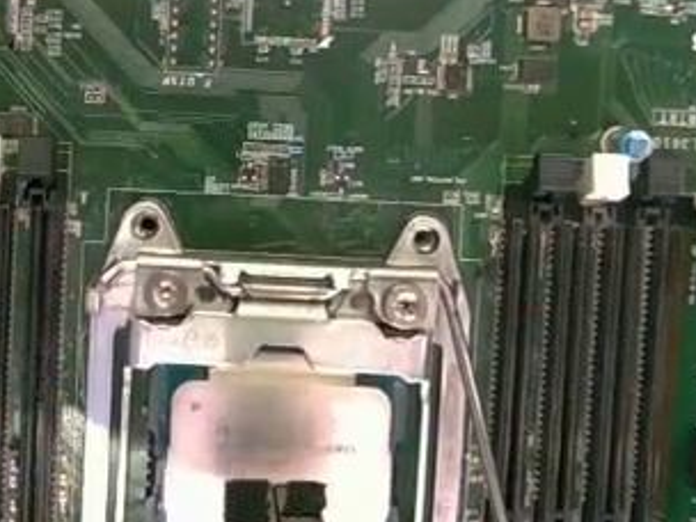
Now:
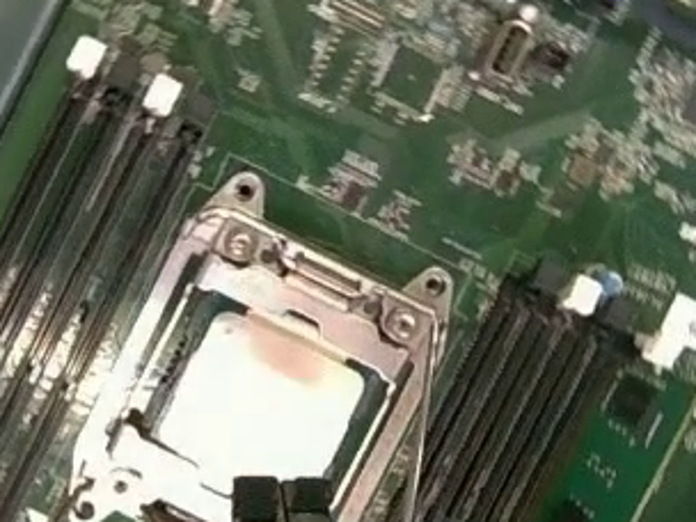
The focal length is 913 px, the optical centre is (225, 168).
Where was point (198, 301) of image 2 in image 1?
[146, 383]
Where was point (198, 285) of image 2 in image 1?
[135, 365]
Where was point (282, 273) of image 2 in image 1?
[232, 306]
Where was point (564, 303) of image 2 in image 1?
[589, 196]
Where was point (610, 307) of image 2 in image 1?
[648, 176]
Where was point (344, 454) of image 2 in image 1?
[402, 490]
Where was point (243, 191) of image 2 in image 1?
[145, 226]
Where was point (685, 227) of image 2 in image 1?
out of view
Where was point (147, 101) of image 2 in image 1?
out of view
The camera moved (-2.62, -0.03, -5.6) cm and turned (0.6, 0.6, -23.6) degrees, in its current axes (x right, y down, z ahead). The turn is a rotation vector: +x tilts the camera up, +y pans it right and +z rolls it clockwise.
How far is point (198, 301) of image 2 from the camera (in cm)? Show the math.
Match in image 1: (146, 383)
Lens distortion: small
Corrected for the turn = (146, 383) rotated by (-0.6, -0.6, 23.6) degrees = (55, 341)
Disparity in x = 55 − 198 = -143 px
Pixels from centre = 55 − 225 = -170 px
Depth = (focal length × move right − pixels from centre × move ahead) / disparity = (913 × (-2.62) − (-170) × (-5.6)) / (-143) = (-2392.06 − 952) / (-143) = -3344.06 / (-143) = 23.4 cm
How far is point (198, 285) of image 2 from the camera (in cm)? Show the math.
Match in image 1: (135, 365)
Lens distortion: small
Corrected for the turn = (135, 365) rotated by (-0.6, -0.6, 23.6) degrees = (52, 320)
Disparity in x = 52 − 198 = -146 px
Pixels from centre = 52 − 225 = -173 px
Depth = (focal length × move right − pixels from centre × move ahead) / disparity = (913 × (-2.62) − (-173) × (-5.6)) / (-146) = (-2392.06 − 968.8) / (-146) = -3360.86 / (-146) = 23.0 cm
